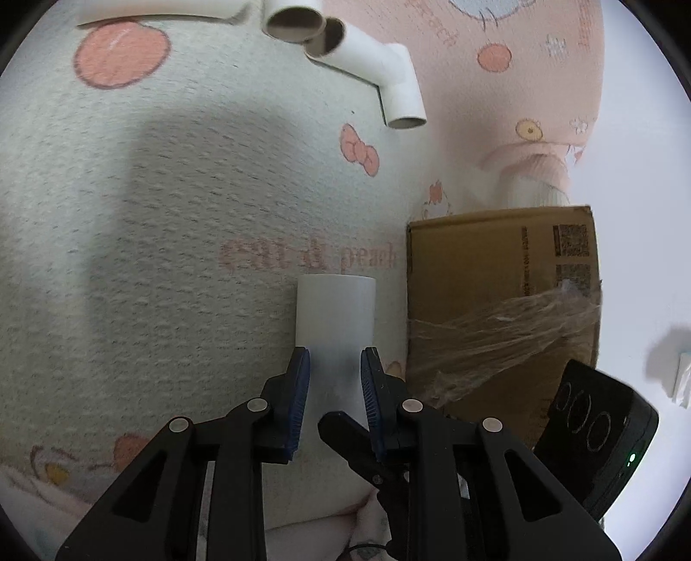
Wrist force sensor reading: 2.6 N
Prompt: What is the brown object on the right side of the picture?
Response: It is a cardboard box with some clear tape or plastic film on it.

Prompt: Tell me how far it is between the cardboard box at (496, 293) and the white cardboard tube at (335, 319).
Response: 159 millimeters

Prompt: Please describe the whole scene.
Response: A black two-fingered gripper reaches over pale fabric printed with cartoon pictures and words. A white cylinder is by its fingertips, and more white tube-shaped pieces lie near the top. A brown box sits to the right, with a plain pale surface beyond it.

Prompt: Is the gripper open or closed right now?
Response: The gripper is open, with a gap between its two black fingers.

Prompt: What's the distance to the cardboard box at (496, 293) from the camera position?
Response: 203 millimeters

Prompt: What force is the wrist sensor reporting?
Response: The wrist sensor is reporting 2.6 N.

